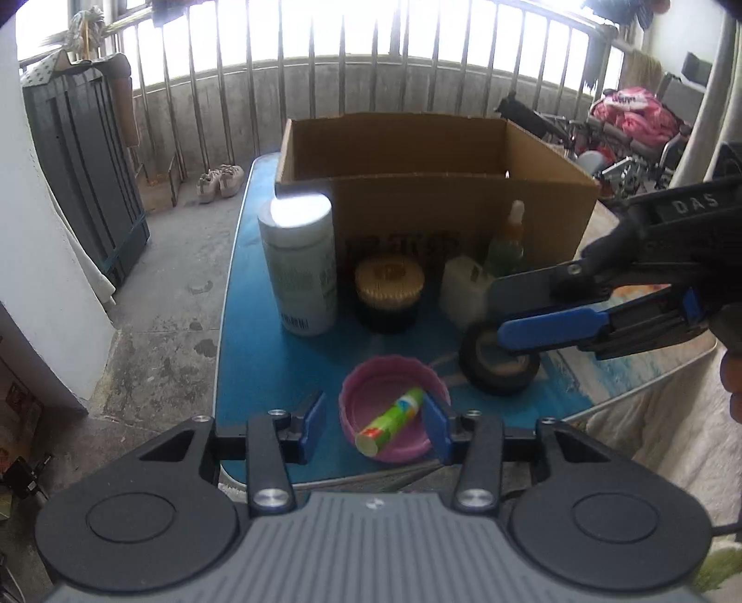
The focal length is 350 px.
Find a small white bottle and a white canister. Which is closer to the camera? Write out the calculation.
Small white bottle: at (463, 289), depth: about 28.2 cm
White canister: at (301, 265), depth: about 23.2 cm
Depths: 23.2 < 28.2
Answer: white canister
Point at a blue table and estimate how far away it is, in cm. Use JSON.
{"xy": [259, 352], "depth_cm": 27.4}
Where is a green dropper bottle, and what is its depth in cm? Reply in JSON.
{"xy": [505, 240], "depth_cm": 28.0}
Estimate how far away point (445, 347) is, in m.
0.283
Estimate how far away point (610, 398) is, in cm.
25.3
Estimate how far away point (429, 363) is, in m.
0.272
